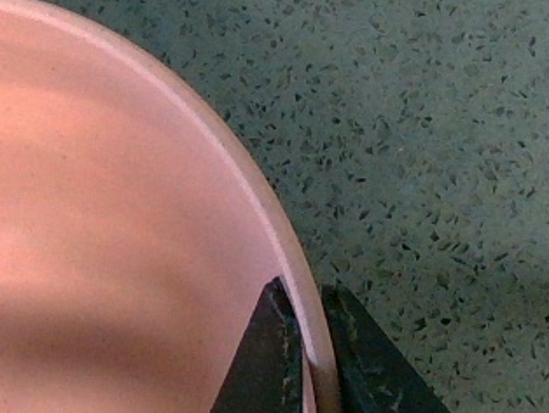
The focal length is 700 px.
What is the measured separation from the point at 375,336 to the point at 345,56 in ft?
0.349

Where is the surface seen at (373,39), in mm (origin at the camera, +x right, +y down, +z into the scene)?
(25, -43, 179)

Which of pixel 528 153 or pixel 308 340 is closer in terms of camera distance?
pixel 308 340

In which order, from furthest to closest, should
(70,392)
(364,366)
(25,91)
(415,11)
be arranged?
(415,11), (70,392), (25,91), (364,366)

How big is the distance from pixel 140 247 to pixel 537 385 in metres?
0.089

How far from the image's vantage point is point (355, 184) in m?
0.170

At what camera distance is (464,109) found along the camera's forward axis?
6.75 inches

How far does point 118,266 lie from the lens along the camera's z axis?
133 mm

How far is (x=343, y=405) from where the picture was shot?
8.1 centimetres

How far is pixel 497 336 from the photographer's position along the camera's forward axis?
15.8 cm

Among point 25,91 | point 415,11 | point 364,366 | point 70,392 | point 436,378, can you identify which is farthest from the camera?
point 415,11

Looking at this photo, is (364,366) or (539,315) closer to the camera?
(364,366)

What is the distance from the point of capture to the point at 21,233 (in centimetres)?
13.6

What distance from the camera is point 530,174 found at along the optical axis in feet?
0.543

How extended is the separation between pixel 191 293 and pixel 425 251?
0.062 metres

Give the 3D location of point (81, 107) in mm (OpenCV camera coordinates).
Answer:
(-32, -16, 114)

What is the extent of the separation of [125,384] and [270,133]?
2.83 inches

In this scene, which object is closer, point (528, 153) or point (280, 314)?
point (280, 314)

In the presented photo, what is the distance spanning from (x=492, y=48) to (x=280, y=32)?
0.054 m

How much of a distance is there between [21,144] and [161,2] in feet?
0.261

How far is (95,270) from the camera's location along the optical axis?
0.135 meters

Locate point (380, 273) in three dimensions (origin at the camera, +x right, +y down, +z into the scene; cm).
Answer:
(2.4, 1.5, 16.5)

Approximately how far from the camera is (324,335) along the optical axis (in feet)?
0.286
